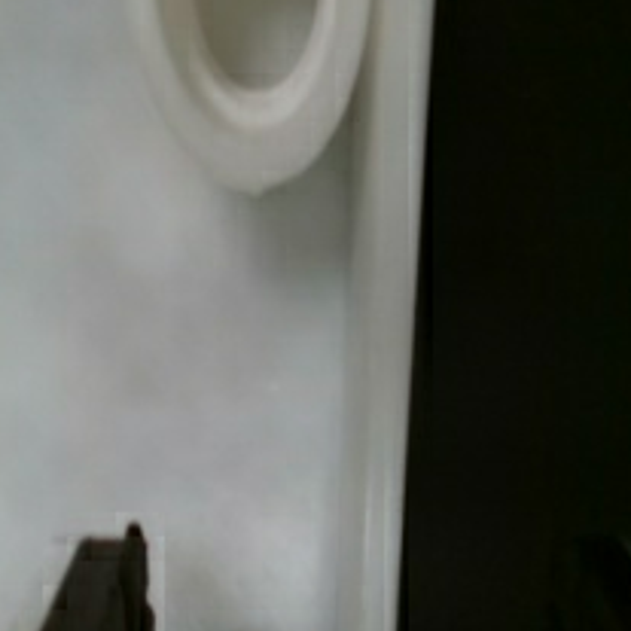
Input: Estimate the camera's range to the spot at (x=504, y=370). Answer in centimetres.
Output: about 12 centimetres
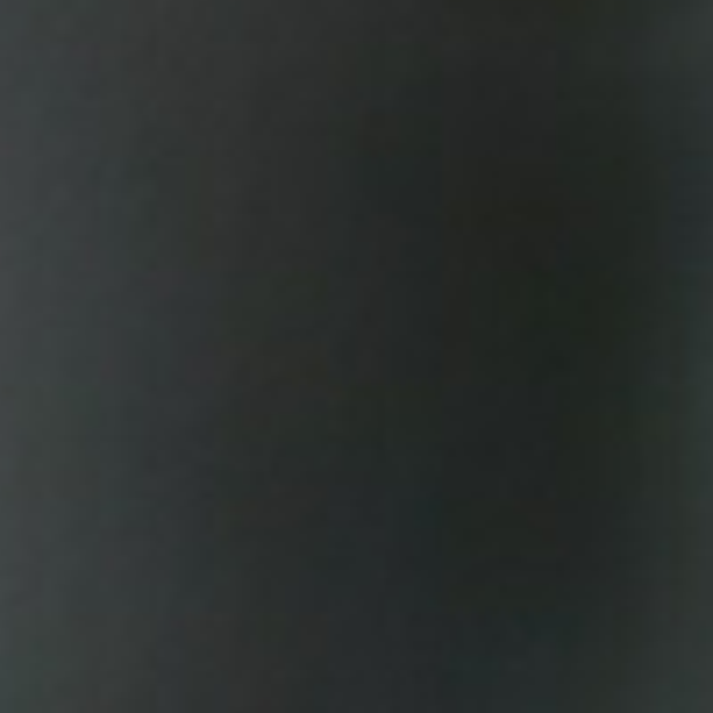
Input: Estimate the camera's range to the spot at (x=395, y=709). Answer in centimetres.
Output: about 15 centimetres
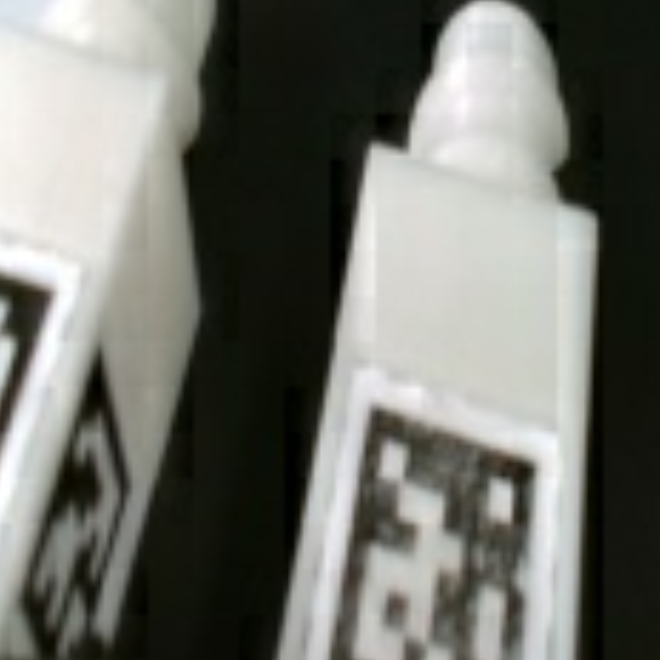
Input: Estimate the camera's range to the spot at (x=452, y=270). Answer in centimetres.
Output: about 11 centimetres
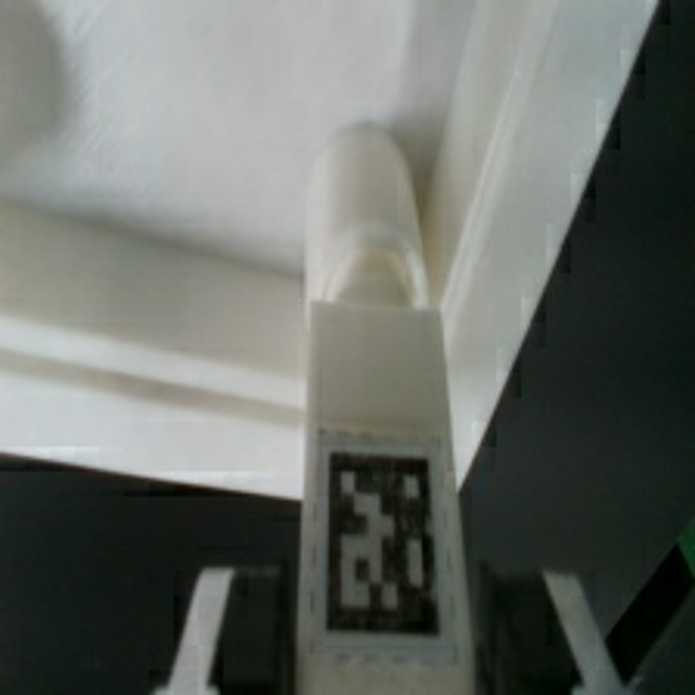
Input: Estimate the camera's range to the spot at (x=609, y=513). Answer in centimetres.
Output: about 23 centimetres
